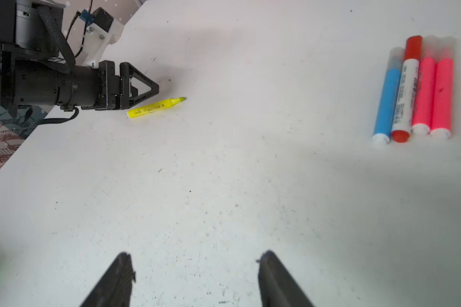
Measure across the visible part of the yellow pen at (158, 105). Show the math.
Physical size ≈ 11.8 cm
Edges: (128, 115), (185, 98)
Size in the image = √((185 − 128)² + (115 − 98)²) = 59 px
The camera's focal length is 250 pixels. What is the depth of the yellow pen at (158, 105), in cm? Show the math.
Distance = focal length × physical size / size in the image = 250 × 11.8 / 59 = 50.0 cm
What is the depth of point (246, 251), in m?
0.282
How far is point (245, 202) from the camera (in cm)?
31.2
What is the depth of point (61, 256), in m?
0.387
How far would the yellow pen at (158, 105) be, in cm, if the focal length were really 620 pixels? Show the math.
Distance = focal length × physical size / size in the image = 620 × 11.8 / 59 = 124.0 cm
